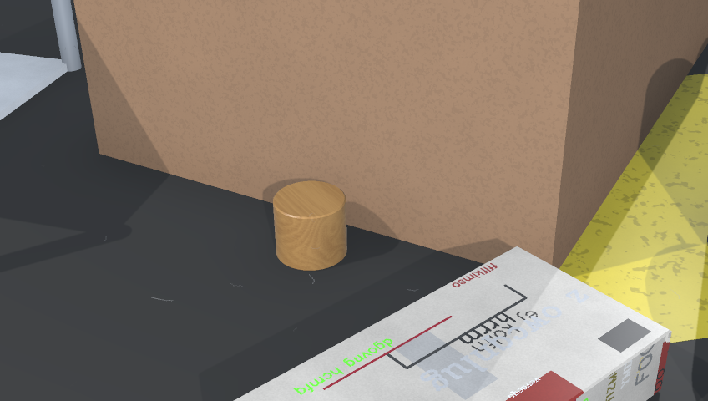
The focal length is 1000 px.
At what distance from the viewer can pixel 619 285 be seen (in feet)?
1.650

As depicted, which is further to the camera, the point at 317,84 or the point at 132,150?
the point at 132,150

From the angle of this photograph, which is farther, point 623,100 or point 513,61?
point 623,100

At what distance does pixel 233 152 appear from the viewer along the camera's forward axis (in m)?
0.574

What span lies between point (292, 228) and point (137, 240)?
3.80 inches

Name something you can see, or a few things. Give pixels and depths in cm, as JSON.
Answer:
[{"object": "cylinder", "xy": [310, 225], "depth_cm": 50.3}]

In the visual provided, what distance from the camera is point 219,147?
22.76 inches

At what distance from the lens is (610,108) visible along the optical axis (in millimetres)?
532

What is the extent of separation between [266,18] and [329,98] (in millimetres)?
53

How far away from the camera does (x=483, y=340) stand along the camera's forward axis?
41.4cm

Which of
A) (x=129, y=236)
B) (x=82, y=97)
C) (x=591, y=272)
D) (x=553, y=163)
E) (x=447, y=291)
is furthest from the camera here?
(x=82, y=97)

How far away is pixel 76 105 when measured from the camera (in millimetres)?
696

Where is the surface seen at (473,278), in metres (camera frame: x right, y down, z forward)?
(0.054, 0.035, 0.452)

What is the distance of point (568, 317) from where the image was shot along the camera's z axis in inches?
16.79

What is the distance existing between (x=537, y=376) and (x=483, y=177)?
13.1 cm

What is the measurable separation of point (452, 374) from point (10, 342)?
0.216 meters

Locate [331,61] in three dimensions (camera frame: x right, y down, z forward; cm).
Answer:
(-1.1, -7.1, 51.0)

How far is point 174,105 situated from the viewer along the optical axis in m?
0.581
